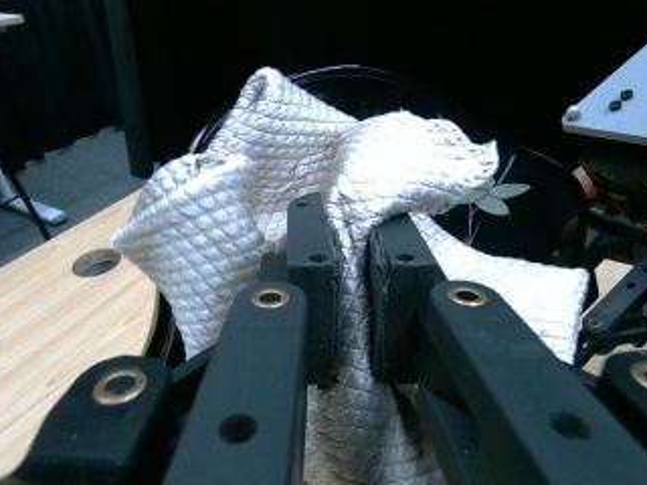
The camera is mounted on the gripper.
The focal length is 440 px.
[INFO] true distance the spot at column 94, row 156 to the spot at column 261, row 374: 2363 mm.
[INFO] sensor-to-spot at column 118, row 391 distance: 60 mm.
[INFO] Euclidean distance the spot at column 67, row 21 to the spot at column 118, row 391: 2401 mm.
